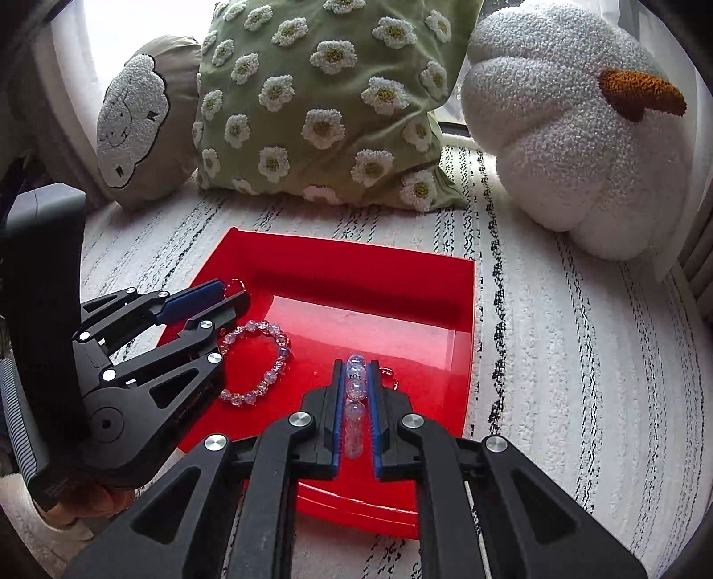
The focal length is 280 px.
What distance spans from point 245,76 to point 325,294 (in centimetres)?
28.4

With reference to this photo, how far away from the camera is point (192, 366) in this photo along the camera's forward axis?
4.22 inches

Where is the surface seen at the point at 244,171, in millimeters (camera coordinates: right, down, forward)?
(-140, -158, 303)

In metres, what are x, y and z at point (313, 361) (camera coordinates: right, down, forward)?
(-0.032, 0.050, 0.206)

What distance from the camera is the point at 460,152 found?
377 millimetres

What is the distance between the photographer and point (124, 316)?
4.69 inches

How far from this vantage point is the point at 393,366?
19.8cm

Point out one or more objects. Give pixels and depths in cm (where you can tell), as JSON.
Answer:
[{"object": "tray", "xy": [463, 311]}, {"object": "sheep cushion", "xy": [138, 120]}, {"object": "white pumpkin cushion", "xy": [570, 133]}, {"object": "green flowered pillow", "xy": [321, 98], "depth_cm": 22.7}, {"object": "held bracelet", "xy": [354, 401]}, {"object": "loose bracelet", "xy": [268, 356]}]

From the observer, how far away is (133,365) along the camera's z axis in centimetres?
9.1

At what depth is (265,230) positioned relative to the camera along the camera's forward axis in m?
0.306

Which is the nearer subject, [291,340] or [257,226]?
[291,340]

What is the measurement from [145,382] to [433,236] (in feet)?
0.891

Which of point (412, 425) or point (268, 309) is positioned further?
point (268, 309)

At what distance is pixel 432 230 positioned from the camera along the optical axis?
0.278 m

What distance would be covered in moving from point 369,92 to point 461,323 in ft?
0.759

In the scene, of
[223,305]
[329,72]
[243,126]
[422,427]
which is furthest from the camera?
[243,126]

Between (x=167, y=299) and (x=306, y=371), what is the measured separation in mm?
114

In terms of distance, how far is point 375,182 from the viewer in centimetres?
27.3
